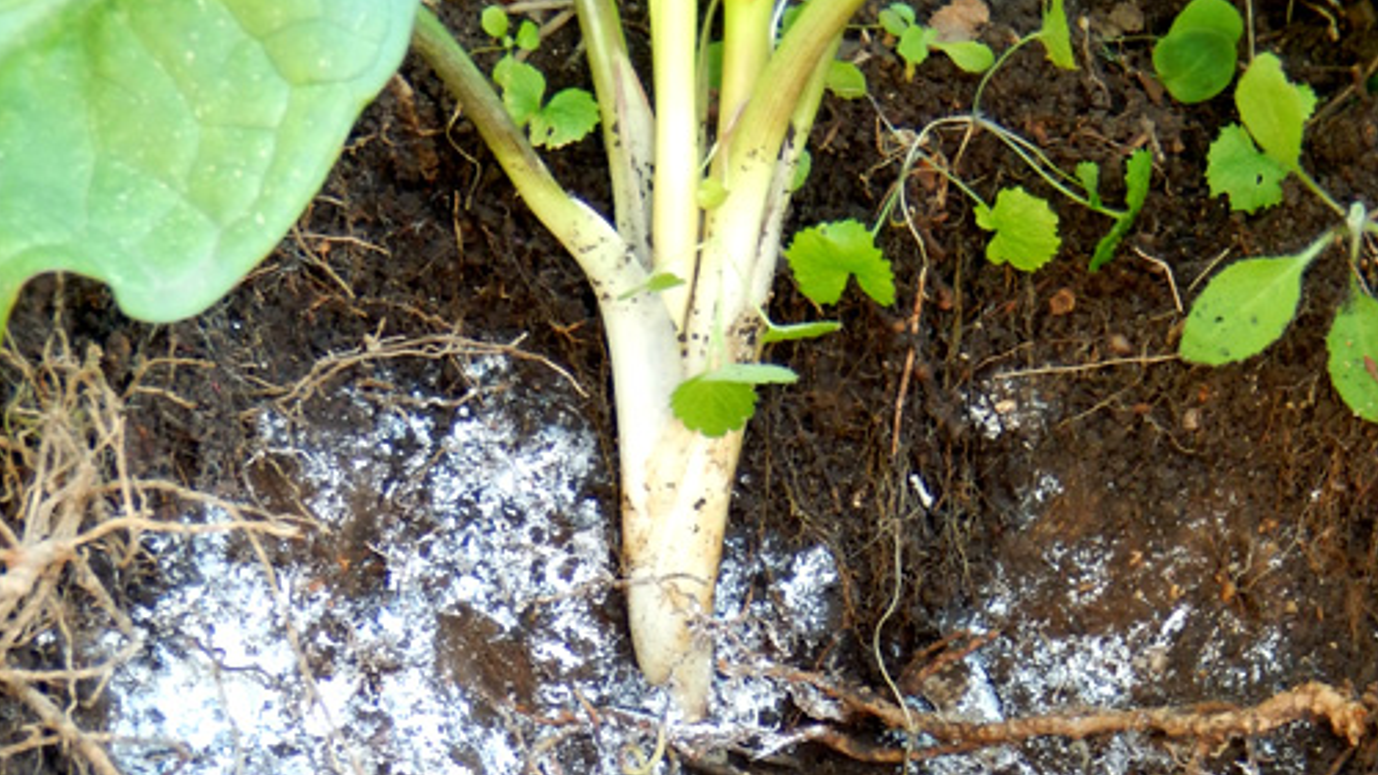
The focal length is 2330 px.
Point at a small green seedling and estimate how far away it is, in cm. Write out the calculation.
Pixel: (1021, 205)
Edge pixels: (1007, 51), (1054, 255)
Apparent size = sqrt((1054 - 1007)^2 + (255 - 51)^2) = 209 px
True size: about 3.8 cm
Distance from the camera = focal length * true size / apparent size = 2330 * 3.8 / 209 = 42.4 cm
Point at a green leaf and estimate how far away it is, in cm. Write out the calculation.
Pixel: (1247, 307)
Edge pixels: (1183, 357), (1327, 241)
Apparent size = sqrt((1327 - 1183)^2 + (357 - 241)^2) = 185 px
True size: about 3.2 cm
Distance from the camera = focal length * true size / apparent size = 2330 * 3.2 / 185 = 40.3 cm
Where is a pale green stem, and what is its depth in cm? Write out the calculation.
Pixel: (530, 166)
Edge pixels: (417, 12), (629, 293)
Apparent size = sqrt((629 - 417)^2 + (293 - 12)^2) = 352 px
True size: about 6.3 cm
Distance from the camera = focal length * true size / apparent size = 2330 * 6.3 / 352 = 41.7 cm
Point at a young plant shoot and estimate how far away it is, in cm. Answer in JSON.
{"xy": [1282, 277], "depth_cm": 40.3}
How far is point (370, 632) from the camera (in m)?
0.429
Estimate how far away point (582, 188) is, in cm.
43.2
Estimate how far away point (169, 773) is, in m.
0.411
